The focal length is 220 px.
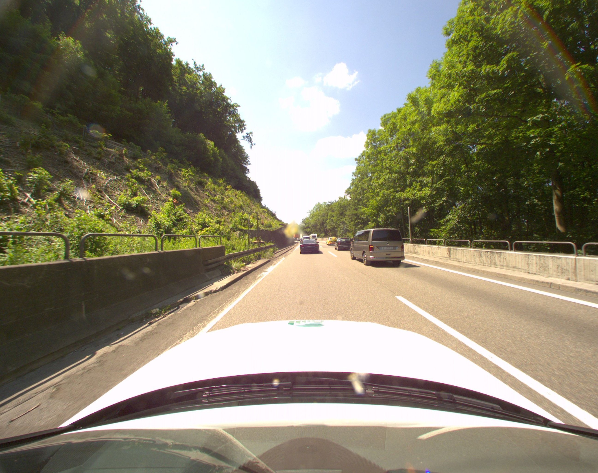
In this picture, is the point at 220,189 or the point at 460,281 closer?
the point at 460,281

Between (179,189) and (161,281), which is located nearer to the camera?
(161,281)

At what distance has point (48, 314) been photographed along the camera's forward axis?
294 cm

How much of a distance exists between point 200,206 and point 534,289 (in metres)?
25.7

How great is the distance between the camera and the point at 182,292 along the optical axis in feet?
18.9

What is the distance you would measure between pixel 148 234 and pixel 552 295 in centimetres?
1633

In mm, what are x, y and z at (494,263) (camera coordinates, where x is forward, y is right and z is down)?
(9289, 7956, 1153)

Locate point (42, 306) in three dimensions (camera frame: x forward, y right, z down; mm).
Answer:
(2872, -3342, 904)

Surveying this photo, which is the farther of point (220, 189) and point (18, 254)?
point (220, 189)

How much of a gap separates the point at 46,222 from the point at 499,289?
15736mm

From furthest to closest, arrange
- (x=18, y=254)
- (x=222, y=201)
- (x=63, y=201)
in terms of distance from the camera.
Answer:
(x=222, y=201) > (x=63, y=201) > (x=18, y=254)

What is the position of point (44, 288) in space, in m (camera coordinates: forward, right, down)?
(2.93, -3.39, 0.69)

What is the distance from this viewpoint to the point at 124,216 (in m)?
13.6

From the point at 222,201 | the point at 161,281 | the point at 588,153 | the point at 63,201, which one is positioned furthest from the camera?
the point at 222,201

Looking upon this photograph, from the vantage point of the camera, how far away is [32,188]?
33.4 ft

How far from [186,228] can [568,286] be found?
1821cm

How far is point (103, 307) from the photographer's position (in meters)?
3.68

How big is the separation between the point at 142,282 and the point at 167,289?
0.90 m

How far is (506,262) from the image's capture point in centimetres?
876

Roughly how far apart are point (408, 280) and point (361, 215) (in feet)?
150

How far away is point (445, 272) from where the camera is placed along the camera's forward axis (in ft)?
30.7

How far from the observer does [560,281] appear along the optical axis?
6.54 m

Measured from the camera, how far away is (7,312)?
2.53 m
